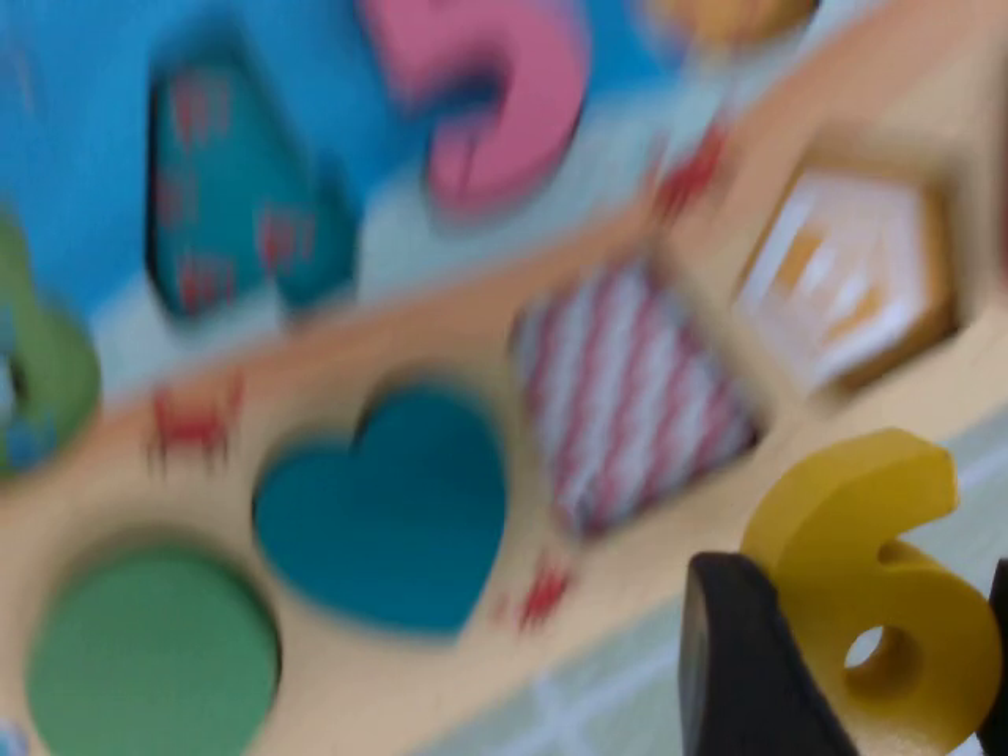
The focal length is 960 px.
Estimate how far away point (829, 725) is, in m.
0.079
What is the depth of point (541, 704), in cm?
17.0
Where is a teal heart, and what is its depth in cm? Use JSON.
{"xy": [386, 511], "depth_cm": 15.9}
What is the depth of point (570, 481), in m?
0.169
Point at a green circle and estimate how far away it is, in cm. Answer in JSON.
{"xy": [150, 652], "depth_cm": 15.4}
